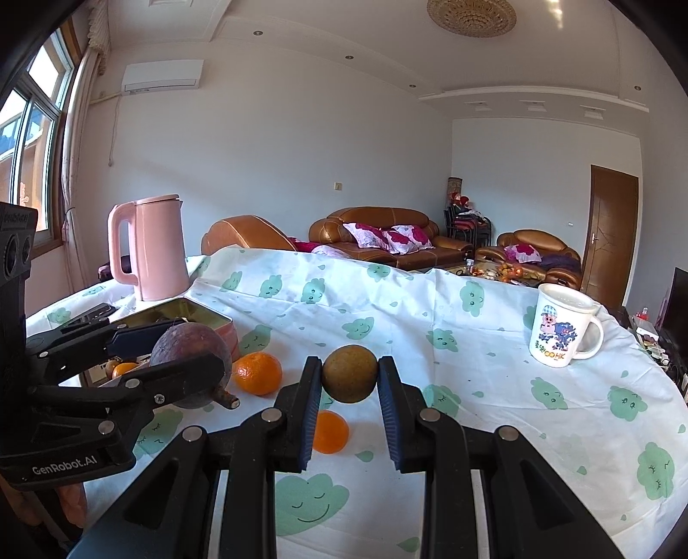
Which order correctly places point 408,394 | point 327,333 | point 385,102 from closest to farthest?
point 408,394
point 327,333
point 385,102

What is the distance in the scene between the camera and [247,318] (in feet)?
1.25

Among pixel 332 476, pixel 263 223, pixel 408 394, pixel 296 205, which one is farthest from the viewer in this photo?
pixel 296 205

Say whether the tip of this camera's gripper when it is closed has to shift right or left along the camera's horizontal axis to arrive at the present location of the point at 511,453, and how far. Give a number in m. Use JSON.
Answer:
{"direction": "right", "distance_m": 0.046}

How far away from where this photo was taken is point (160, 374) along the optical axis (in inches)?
3.53

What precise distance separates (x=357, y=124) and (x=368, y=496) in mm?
3550

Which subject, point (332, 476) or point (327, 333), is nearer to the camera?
point (332, 476)

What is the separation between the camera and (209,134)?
1902mm

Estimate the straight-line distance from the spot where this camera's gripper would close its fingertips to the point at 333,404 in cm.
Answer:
12.5

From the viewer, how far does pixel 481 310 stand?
1.309 ft

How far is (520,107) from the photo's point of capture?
255.7cm

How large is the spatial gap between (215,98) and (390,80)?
7.988 ft

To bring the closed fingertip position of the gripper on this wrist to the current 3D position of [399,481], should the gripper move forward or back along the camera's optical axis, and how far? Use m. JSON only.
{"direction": "forward", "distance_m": 0.025}

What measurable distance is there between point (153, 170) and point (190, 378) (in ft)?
8.46

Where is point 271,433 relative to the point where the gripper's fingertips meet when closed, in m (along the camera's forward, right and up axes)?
(-0.059, -0.024, -0.005)

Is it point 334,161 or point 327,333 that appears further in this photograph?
point 334,161

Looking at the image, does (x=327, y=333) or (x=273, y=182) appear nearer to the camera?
(x=327, y=333)

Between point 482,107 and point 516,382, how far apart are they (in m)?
4.63

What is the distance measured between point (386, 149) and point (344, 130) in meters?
0.75

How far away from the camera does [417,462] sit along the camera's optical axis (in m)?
0.07

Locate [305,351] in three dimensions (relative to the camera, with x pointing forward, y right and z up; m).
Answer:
(0.319, -0.052, -0.069)

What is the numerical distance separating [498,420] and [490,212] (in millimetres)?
4539

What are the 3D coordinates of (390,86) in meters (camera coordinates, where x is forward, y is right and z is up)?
(2.896, 0.627, 3.046)

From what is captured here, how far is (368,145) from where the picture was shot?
3.04 metres

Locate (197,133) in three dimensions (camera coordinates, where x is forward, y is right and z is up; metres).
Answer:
(1.826, -1.400, 1.522)

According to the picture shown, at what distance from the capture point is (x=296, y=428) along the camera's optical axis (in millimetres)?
74

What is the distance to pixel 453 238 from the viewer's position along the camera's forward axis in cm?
391.7
